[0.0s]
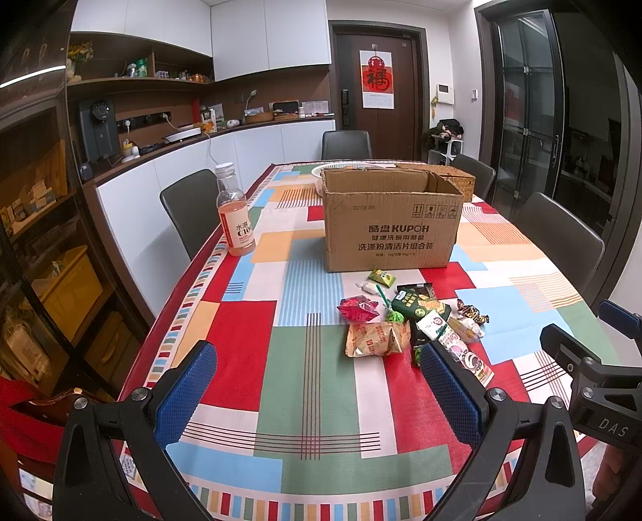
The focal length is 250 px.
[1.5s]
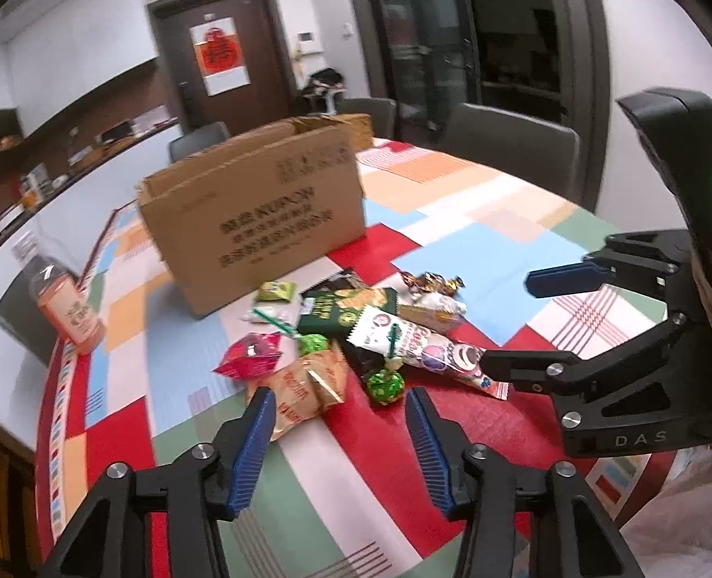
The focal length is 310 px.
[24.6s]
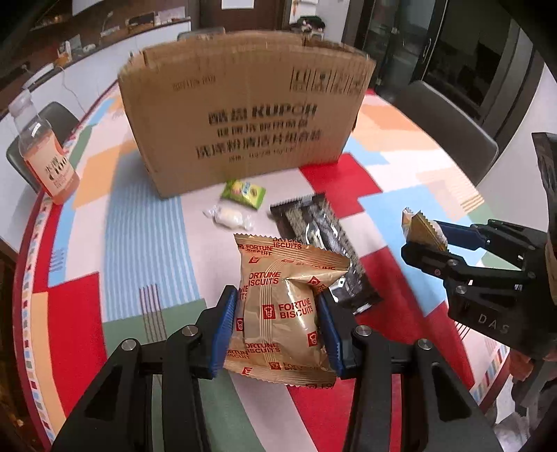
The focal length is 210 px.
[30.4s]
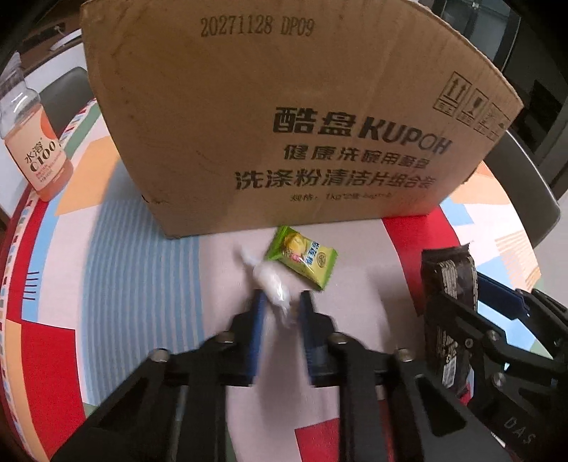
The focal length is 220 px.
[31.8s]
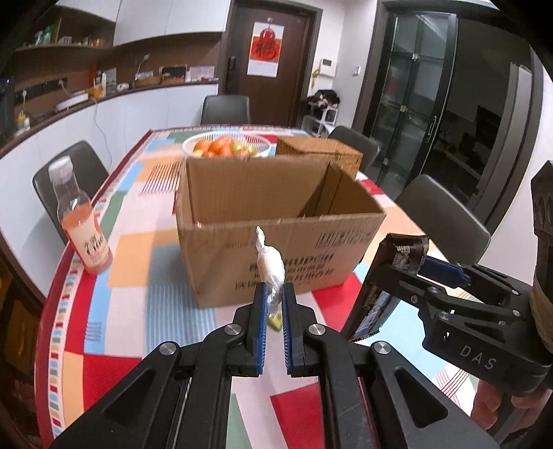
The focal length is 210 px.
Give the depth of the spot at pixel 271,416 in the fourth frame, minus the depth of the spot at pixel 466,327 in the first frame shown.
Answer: -17.2 centimetres.
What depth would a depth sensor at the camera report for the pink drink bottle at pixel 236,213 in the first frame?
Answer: 45.4 centimetres.
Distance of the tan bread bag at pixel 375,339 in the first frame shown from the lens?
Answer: 27.7 centimetres.
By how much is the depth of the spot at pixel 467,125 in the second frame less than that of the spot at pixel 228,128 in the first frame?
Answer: 114.0 centimetres.
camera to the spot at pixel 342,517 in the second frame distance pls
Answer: 15.0 centimetres.
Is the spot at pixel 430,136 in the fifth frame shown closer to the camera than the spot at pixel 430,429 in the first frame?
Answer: No.
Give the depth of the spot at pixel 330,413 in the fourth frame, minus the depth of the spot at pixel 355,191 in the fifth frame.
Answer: -18.8 centimetres.
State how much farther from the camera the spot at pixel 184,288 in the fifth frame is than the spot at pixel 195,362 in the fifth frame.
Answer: 22.4 centimetres.
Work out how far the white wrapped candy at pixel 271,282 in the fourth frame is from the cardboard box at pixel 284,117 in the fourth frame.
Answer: 8.9 centimetres.
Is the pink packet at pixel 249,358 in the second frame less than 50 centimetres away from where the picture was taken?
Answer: Yes.
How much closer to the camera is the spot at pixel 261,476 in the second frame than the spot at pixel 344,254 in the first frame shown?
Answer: 23.3 centimetres.
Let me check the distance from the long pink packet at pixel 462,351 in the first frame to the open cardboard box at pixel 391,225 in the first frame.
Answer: 21.5 centimetres.
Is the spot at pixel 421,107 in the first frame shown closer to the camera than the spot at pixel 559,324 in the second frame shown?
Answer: No.
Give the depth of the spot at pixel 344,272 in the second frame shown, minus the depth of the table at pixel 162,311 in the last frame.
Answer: 6.4 centimetres.
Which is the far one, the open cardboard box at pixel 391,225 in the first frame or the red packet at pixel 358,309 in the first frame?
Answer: The open cardboard box.
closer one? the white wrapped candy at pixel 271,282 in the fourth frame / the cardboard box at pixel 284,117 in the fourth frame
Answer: The cardboard box.
